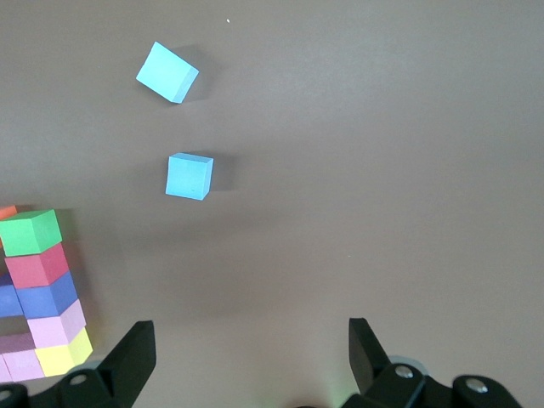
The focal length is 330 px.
Query: Answer this for the image: the surface at (491, 345) closer to the camera than the surface at (473, 106)? Return JSON.
Result: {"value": false}
Query: How far back from the lens is the surface at (408, 155)? Answer in cm. Return JSON.
Result: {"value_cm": 57.0}
Query: Estimate how far from the lens the surface at (382, 195) is. Answer in cm. Return JSON.
Result: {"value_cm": 58.9}
Query: Estimate the distance from the camera to the surface at (291, 309). Answer in cm. Return JSON.
Result: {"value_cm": 64.9}
Query: Guess how far the surface at (252, 252) is from the lens. Answer in cm. Return JSON.
Result: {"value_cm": 61.5}
Query: How far into the scene is the surface at (451, 276), counting from the camera? Answer in cm. Return JSON.
Result: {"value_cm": 63.3}
Query: Let me check the distance from the surface at (252, 252) to the surface at (451, 276). Answer in cm. Return JSON.
Result: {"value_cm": 38.9}
